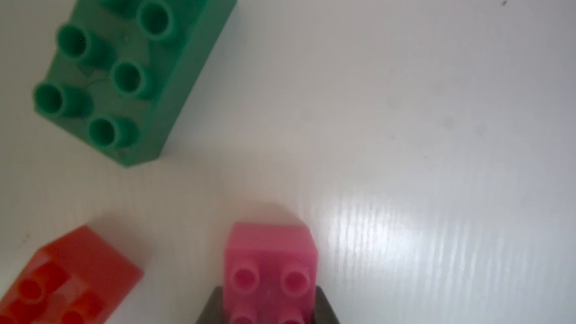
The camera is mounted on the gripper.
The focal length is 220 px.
**Question:** If a horizontal line swept up the image from its bottom edge, which would it touch first, the green brick at (x=137, y=37) or the pink block at (x=271, y=253)?
**Answer:** The pink block

**Question:** If this photo were rotated 180 degrees, would the pink block at (x=271, y=253) end up to the left or right of the green brick at (x=137, y=37)?
**Answer:** Left

**Question:** If a level laser beam moves downward across the image from its top, which of the pink block at (x=271, y=253) or the green brick at (x=137, y=37) does it cross first?
**Answer:** The green brick

**Question:** Scanning this image right to left, as in Arabic, would you reach the green brick at (x=137, y=37) after or before the centre?
**Answer:** After

